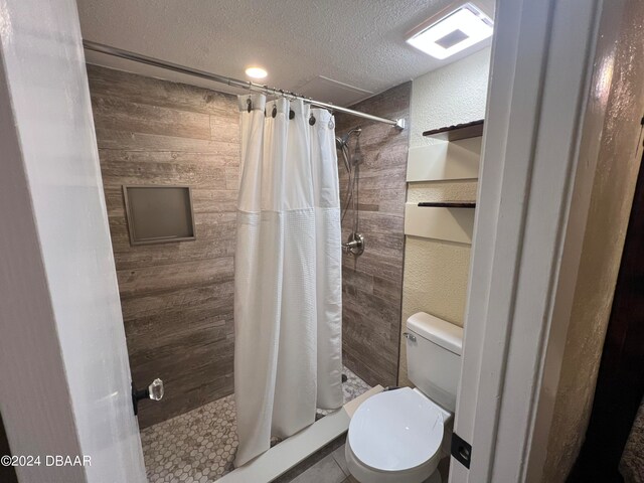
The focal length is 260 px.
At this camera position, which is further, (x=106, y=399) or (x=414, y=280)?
(x=414, y=280)

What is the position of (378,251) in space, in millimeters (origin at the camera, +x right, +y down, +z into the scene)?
(404, 68, 1875)

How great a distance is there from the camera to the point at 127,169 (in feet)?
4.87

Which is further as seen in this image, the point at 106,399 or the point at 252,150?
the point at 252,150

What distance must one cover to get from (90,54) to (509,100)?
1.84m

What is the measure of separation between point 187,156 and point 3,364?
168cm

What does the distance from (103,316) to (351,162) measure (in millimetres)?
1795

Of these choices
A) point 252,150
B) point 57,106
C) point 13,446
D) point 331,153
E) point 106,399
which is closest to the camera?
point 13,446

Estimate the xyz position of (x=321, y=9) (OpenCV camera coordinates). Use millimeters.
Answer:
(-2, -869, 987)

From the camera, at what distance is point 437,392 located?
1448 mm

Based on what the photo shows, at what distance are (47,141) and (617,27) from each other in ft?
2.71

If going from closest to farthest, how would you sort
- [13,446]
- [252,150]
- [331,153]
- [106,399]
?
[13,446] → [106,399] → [252,150] → [331,153]

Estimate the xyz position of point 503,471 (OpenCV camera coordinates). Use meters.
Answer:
(0.36, 0.46, 0.53)

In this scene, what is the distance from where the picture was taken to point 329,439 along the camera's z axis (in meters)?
1.58

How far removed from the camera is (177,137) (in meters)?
1.60

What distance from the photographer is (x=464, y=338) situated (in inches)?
22.5

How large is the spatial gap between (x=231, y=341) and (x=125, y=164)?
4.39ft

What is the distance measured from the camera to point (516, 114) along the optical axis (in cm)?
45

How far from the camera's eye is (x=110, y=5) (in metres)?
0.97

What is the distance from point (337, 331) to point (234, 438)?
93 cm

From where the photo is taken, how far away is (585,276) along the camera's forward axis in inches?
23.7

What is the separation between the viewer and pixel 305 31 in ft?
3.67

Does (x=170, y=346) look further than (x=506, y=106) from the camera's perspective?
Yes
